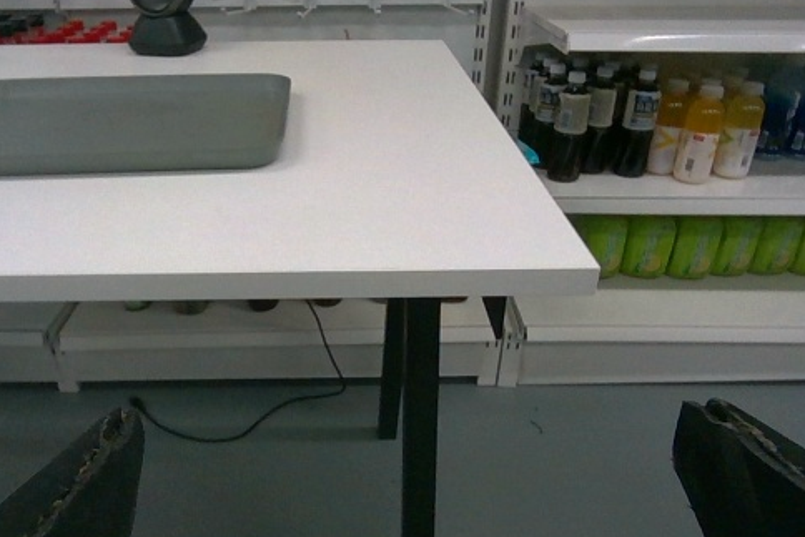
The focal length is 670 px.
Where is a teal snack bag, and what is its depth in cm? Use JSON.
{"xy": [699, 233], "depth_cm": 145.9}
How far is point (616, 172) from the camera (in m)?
1.382
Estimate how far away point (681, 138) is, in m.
1.323
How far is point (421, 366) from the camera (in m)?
0.711
